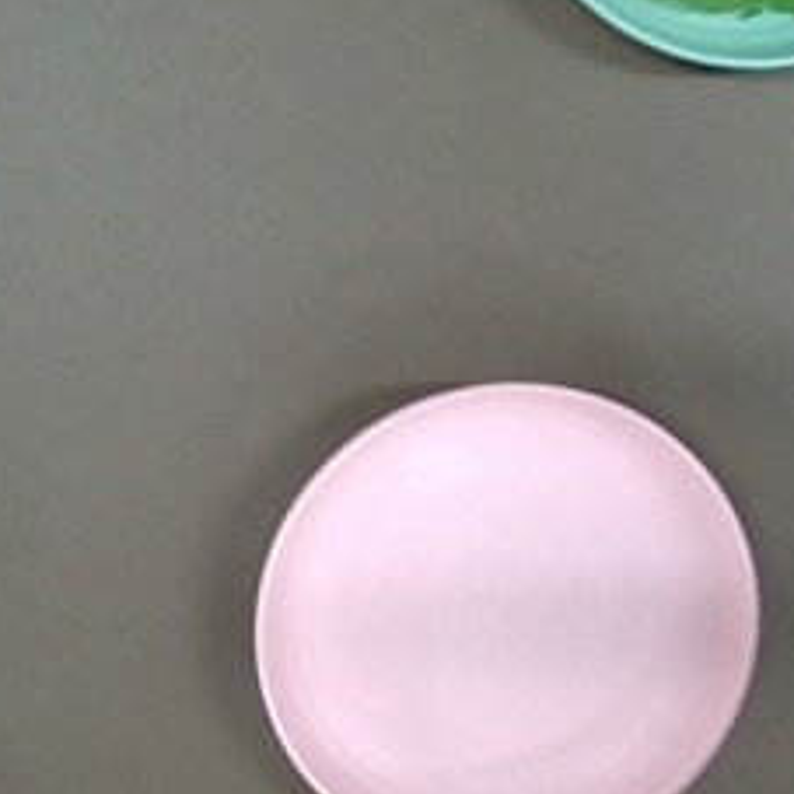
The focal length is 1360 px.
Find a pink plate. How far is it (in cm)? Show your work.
Pixel: (508, 603)
Endpoints: (257, 626), (757, 626)
Apparent span = 757 − 257 = 500 px
Actual span ≈ 19.9 cm
Distance = focal length × actual span ÷ apparent span = 1360 × 19.9 ÷ 500 = 54.1 cm
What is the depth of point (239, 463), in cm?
53.5
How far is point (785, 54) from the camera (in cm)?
50.6
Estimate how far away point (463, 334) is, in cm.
53.3
